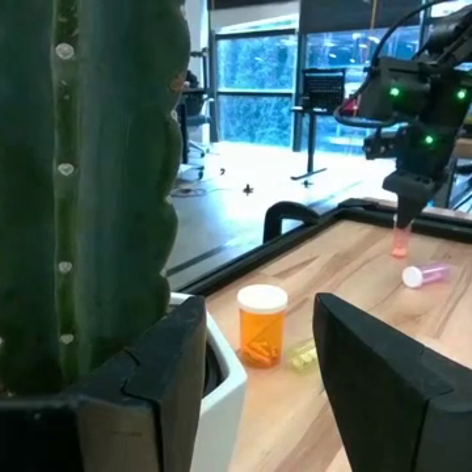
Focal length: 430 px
Would it be false to say the cactus is to the left of the orange bottle located at [262, 299] from the camera's view?
Answer: no
A shout from the camera bounces off each object. Which of the cactus or the orange bottle located at [262, 299] sends its echo back slower?
Answer: the orange bottle
If the items were listed from top to bottom as they appear in the image, would the orange bottle located at [262, 299] come before the cactus?
Answer: no
Rebuilding this photo as paper cutout layers, should the orange bottle located at [262, 299] be placed behind the pink vial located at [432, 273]?
Answer: no
Which side of the pink vial needs a block so the orange bottle located at [262, 299] can't slide sideways into it, left or right, from the camera's view?
Answer: left
Rebuilding this photo as paper cutout layers, should the cactus be placed in front of the pink vial?
Answer: yes
